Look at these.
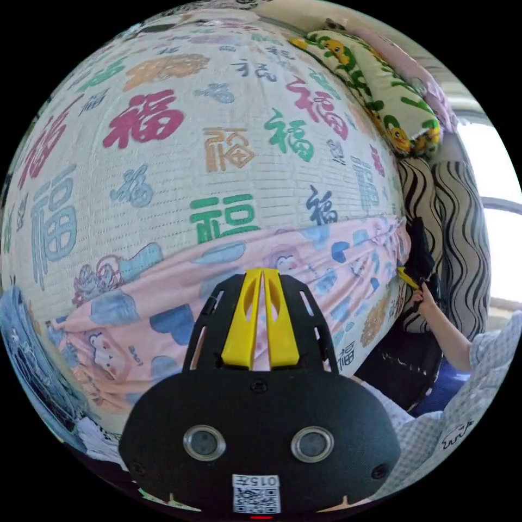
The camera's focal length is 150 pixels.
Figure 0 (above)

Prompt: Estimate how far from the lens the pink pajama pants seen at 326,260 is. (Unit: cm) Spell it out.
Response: thirty-three centimetres

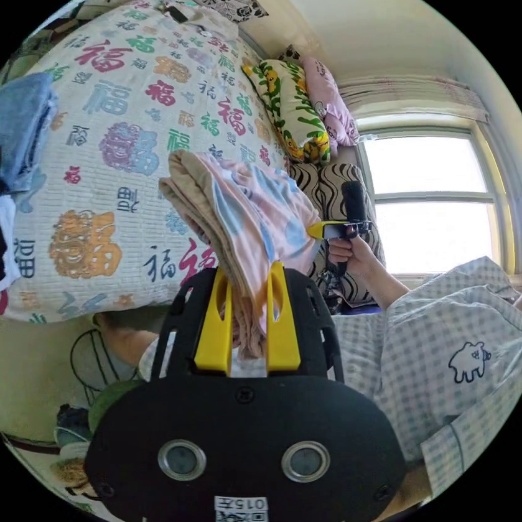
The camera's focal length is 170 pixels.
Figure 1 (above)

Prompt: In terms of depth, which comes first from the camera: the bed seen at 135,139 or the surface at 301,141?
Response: the bed seen at 135,139

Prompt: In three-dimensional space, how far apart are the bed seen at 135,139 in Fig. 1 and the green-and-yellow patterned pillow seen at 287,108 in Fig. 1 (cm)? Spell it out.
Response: one hundred twenty-three centimetres

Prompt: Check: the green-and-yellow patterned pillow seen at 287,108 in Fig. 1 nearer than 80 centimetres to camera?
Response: no

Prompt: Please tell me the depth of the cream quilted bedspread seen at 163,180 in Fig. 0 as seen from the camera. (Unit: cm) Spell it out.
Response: eighteen centimetres

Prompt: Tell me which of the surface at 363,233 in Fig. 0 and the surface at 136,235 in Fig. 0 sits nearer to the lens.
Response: the surface at 136,235 in Fig. 0

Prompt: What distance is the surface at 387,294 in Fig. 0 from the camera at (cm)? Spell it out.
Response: fifty-seven centimetres

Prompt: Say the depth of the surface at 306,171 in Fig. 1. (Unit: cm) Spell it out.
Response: one hundred forty centimetres

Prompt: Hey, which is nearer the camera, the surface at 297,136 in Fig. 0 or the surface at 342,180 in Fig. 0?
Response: the surface at 297,136 in Fig. 0

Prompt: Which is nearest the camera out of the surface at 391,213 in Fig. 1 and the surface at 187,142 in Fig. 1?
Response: the surface at 187,142 in Fig. 1

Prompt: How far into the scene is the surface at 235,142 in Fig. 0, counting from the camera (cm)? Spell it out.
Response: twenty-one centimetres

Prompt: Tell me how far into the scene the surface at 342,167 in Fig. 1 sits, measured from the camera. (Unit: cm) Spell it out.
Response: one hundred thirty-three centimetres

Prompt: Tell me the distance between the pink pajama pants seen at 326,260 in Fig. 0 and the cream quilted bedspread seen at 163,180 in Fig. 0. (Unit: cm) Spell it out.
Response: thirty-five centimetres

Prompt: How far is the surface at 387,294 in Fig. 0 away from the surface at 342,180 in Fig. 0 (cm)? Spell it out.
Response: fifty-six centimetres

